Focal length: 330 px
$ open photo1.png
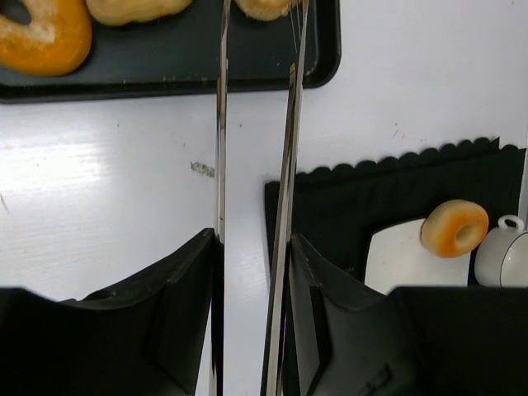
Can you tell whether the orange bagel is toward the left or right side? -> right
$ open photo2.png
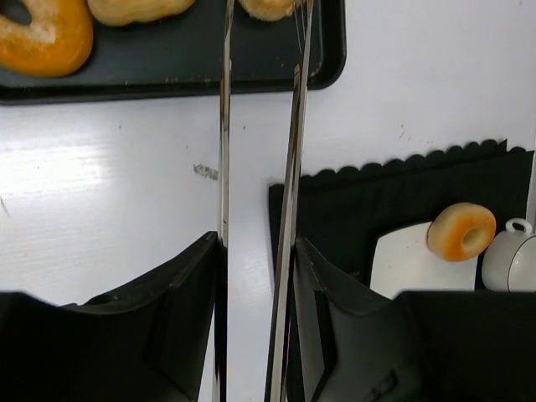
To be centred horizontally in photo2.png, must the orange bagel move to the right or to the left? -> left
